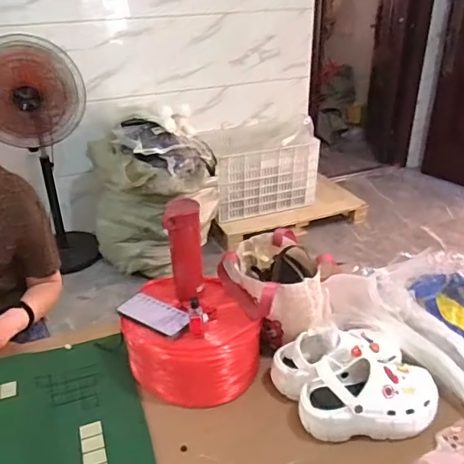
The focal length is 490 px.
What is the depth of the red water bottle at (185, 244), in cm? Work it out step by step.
Edge pixels: (180, 197), (186, 302)
Real span ≈ 21.4 cm
Span in the image = √((186 - 180)² + (302 - 197)²) = 105 px
Distance from the camera = focal length × real span / span in the image = 490 × 21.4 / 105 = 99.9 cm
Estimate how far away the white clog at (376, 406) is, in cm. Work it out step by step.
Edge pixels: (298, 402), (439, 396)
Real span ≈ 25.2 cm
Span in the image = √((439 - 298)² + (402 - 396)²) = 141 px
Distance from the camera = focal length × real span / span in the image = 490 × 25.2 / 141 = 87.6 cm
